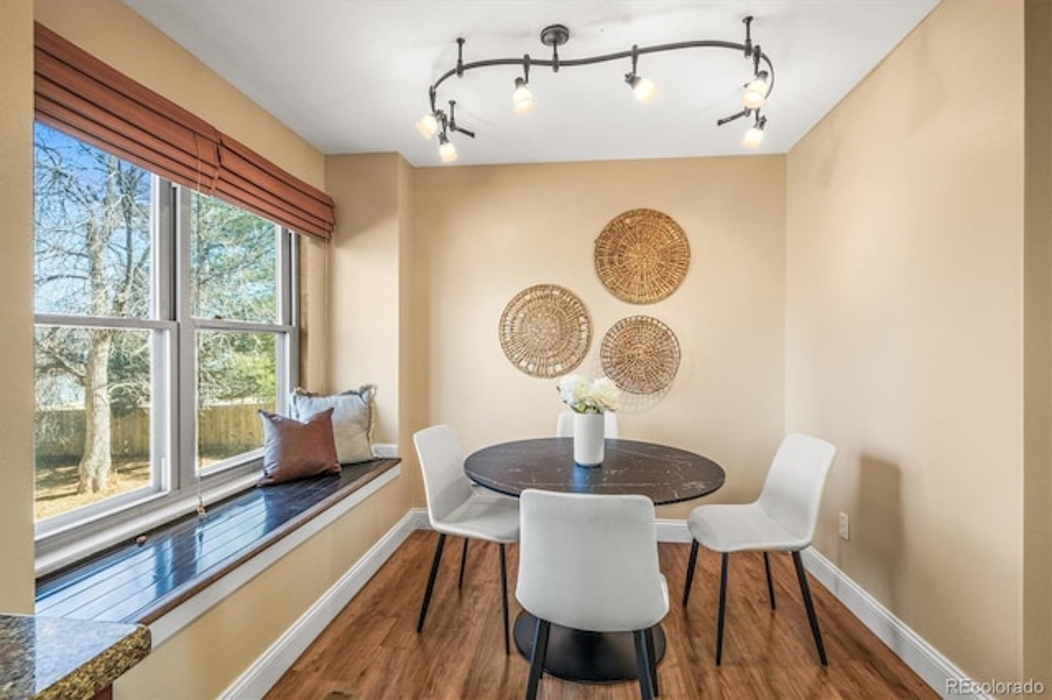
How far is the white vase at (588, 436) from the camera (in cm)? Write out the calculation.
Endpoints: (588, 412), (588, 466)
True size ≈ 23.5 cm
Size in the image = 466 − 412 = 54 px
Focal length ≈ 490 px
Depth = focal length × true size / size in the image = 490 × 23.5 / 54 = 213.2 cm
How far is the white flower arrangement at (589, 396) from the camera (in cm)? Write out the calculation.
Endpoints: (556, 389), (621, 396)
True size ≈ 27.6 cm
Size in the image = √((621 − 556)² + (396 − 389)²) = 65 px
Depth = focal length × true size / size in the image = 490 × 27.6 / 65 = 208.1 cm
